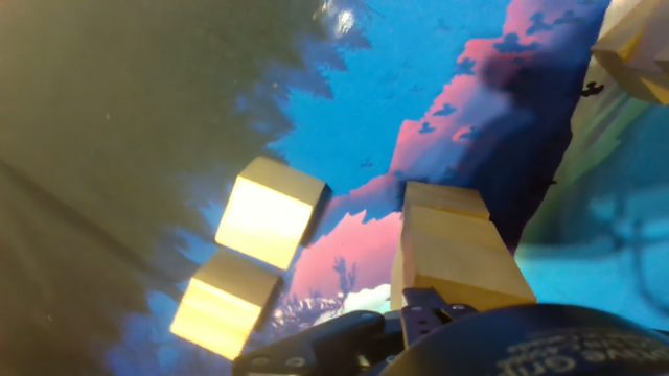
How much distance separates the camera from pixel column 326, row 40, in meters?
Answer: That's 0.363 m.
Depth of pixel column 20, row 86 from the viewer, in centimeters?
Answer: About 40.0 cm from the camera.
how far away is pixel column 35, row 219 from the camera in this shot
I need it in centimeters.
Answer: Roughly 43.9 cm from the viewpoint.
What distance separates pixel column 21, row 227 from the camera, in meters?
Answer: Roughly 0.443 m from the viewpoint.
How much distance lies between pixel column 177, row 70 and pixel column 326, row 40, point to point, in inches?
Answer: approx 4.9 in
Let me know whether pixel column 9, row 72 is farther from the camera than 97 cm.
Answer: No.
